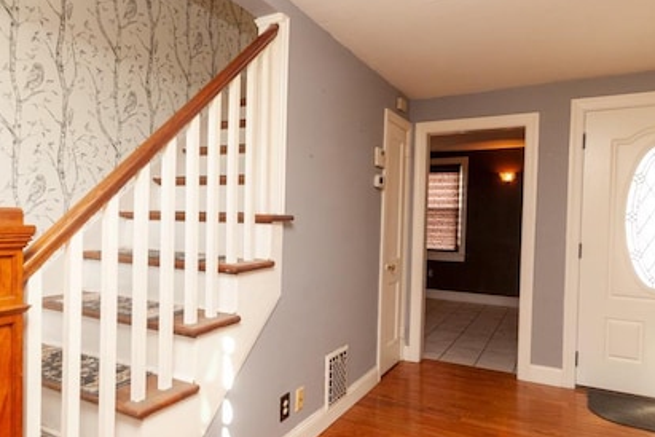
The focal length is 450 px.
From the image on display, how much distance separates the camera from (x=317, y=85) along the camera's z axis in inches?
97.9

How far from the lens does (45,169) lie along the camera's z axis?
2.16 meters

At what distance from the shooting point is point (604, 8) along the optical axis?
87.8 inches

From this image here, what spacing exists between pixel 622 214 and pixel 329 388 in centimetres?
239

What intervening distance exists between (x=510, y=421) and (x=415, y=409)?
583mm

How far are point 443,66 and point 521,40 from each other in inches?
21.5

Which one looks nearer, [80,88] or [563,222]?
[80,88]

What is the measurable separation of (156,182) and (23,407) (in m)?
1.64

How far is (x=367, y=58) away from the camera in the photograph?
2969 millimetres

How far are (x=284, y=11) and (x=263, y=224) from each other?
1035 mm

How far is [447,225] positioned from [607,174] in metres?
3.80

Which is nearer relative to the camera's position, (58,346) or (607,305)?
(58,346)

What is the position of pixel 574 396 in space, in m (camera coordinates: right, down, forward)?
(1.75, 1.27, 3.15)

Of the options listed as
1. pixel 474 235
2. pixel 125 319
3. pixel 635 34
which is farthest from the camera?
pixel 474 235

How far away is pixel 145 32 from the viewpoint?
2672mm

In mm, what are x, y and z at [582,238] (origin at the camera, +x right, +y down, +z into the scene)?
(1879, 151, 3302)

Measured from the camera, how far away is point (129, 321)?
5.72 feet

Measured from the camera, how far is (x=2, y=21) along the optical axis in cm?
196

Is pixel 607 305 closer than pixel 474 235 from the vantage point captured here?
Yes

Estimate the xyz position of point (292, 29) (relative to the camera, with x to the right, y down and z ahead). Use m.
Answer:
(-0.17, -0.94, 2.26)

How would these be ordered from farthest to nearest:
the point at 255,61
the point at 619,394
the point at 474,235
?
the point at 474,235, the point at 619,394, the point at 255,61

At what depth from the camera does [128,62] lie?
8.40ft

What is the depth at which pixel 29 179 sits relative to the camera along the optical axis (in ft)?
6.87
